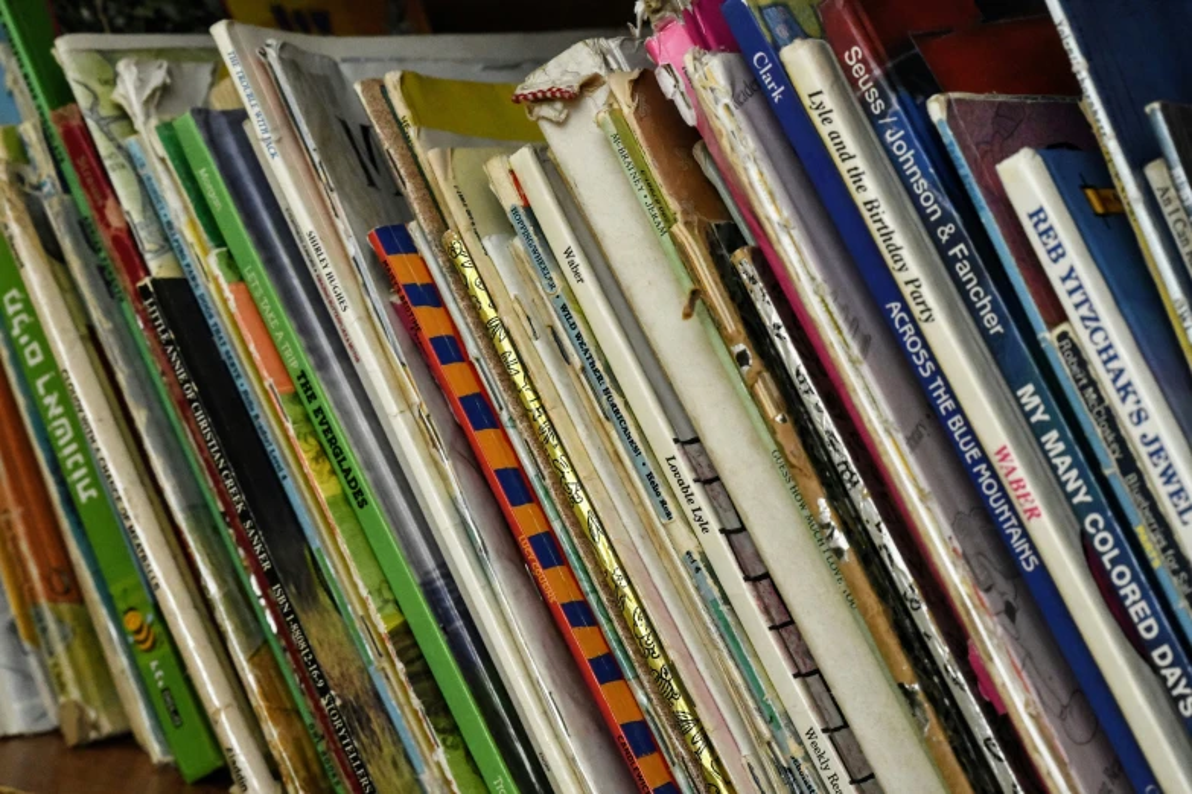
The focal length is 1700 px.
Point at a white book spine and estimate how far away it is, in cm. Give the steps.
Position in the image: (378, 365)
Opposite edges: (226, 25), (536, 749)
Apparent size = √((536 − 226)² + (749 − 25)²) = 788 px
Real size ≈ 26.9 cm
Depth = focal length × real size / apparent size = 1700 × 26.9 / 788 = 58.0 cm
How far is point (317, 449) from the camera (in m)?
0.59
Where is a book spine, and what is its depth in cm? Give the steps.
Position in the image: (783, 441)
Opposite edges: (609, 113), (965, 788)
Apparent size = √((965 − 609)² + (788 − 113)²) = 763 px
Real size ≈ 22.8 cm
Depth = focal length × real size / apparent size = 1700 × 22.8 / 763 = 50.8 cm
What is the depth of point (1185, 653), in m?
0.46
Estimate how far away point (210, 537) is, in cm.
63.2
